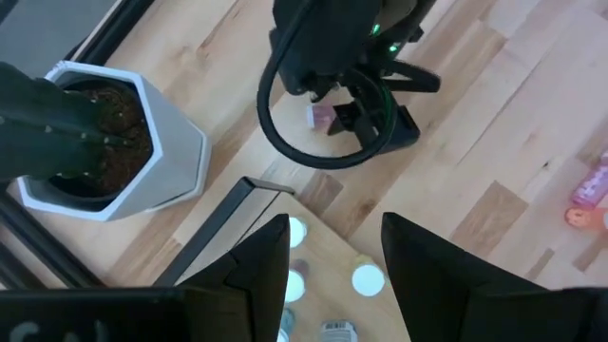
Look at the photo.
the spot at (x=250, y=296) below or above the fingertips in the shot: below
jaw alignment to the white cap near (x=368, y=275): 2 inches to the right and 4 inches down
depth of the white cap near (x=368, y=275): 10 inches
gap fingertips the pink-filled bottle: 15 inches
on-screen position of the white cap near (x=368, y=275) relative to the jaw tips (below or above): below
